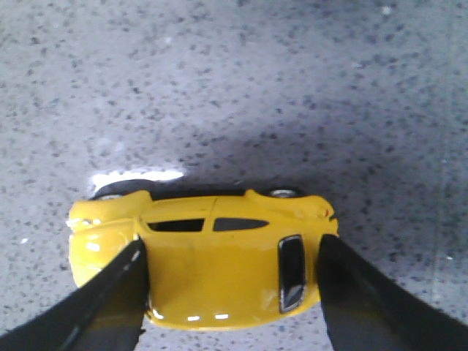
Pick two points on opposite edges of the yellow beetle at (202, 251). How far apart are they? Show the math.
Physical span ≈ 4.6 cm
Endpoints: (202, 196), (203, 330)
Span in pixels = sqrt((203 - 202)^2 + (330 - 196)^2) = 134 px
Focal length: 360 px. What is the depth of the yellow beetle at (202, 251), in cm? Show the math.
Distance from the camera = focal length * physical span / span in pixels = 360 * 4.6 / 134 = 12.4 cm
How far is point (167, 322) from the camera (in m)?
0.11
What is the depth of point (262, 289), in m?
0.12
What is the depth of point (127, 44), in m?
0.14
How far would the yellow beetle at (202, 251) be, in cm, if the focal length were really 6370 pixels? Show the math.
Distance from the camera = focal length * physical span / span in pixels = 6370 * 4.6 / 134 = 218.7 cm
